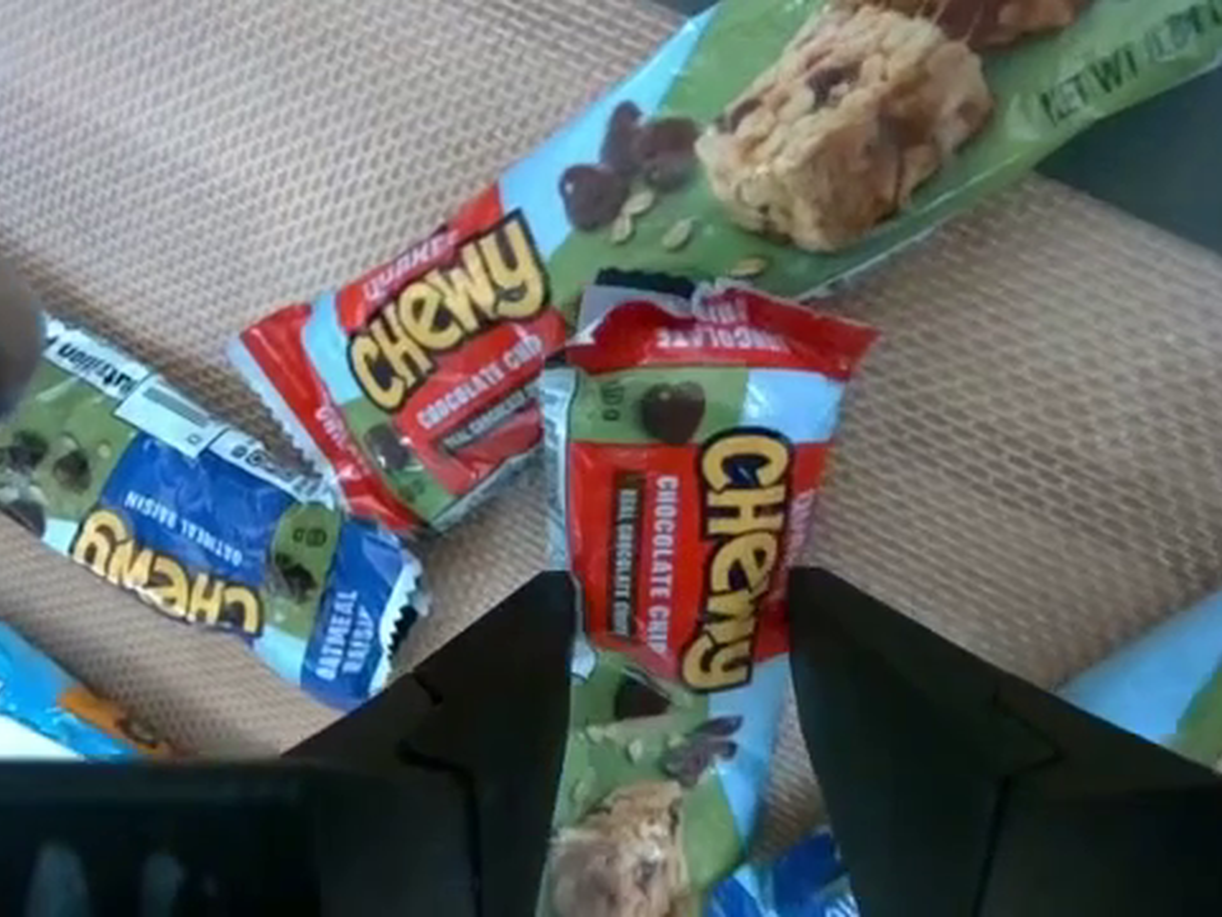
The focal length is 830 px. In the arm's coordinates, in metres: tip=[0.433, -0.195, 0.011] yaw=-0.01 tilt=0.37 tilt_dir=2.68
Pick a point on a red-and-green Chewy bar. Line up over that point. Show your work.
Red-and-green Chewy bar: pixel (688, 551)
Spot straight below the gripper: (688, 610)
Error right in the picture ≈ 0.002 m
Error up in the picture ≈ 0.010 m
Picture right, in the arm's axes = (cos(yaw), sin(yaw)) = (cos(-0.01), sin(-0.01)) = (1.000, -0.010)
Picture up, in the arm's axes = (-sin(yaw), cos(yaw)) = (0.010, 1.000)
Move = error right × picture right + error up × picture up = 0.002 × (1.000, -0.010) + 0.010 × (0.010, 1.000) = (0.002, 0.010) m
New position = tip + move = (0.433, -0.195) + (0.002, 0.010) = (0.435, -0.185) m
Length of the move = √(0.002² + 0.010²) = 0.010 m
Lined up to begin with (within 0.02 m)? 0.010 < 0.02, so yes
